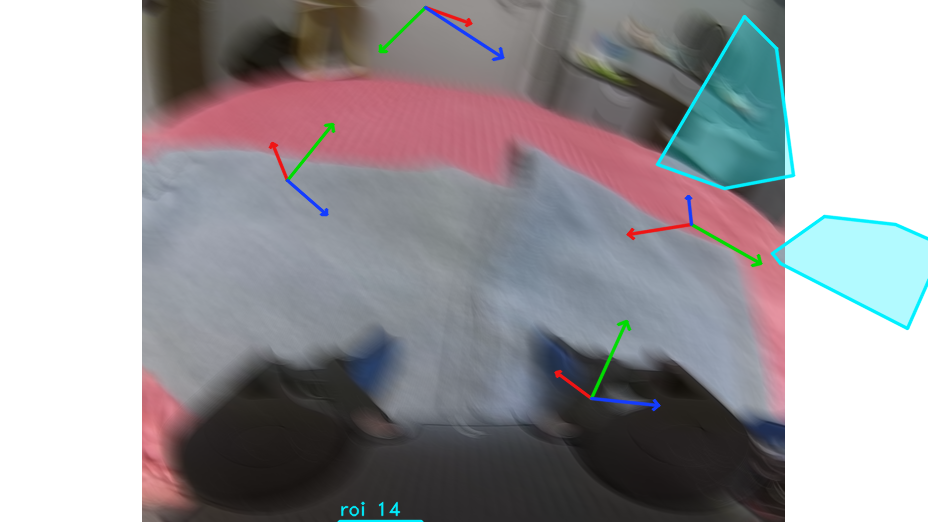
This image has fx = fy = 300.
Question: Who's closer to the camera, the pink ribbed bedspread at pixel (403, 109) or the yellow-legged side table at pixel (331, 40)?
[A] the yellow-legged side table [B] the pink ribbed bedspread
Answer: B

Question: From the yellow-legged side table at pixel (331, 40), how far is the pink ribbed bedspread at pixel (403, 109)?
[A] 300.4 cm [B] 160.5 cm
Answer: B

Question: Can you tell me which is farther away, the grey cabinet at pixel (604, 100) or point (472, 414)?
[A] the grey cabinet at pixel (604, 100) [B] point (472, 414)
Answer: A

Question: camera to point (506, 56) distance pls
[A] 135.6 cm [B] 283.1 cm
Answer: A

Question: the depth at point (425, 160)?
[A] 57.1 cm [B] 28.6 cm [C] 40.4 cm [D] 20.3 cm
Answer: B

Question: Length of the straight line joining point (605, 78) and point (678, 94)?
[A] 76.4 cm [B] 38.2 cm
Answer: B

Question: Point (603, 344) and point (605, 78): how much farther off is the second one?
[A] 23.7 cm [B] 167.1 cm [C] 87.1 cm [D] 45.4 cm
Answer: C

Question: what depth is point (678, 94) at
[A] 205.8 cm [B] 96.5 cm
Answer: B

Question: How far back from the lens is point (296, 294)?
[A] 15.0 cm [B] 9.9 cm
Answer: A

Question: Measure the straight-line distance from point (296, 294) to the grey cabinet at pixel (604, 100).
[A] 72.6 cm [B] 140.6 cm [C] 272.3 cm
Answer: B

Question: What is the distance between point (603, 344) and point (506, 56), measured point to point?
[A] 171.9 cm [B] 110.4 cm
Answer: A

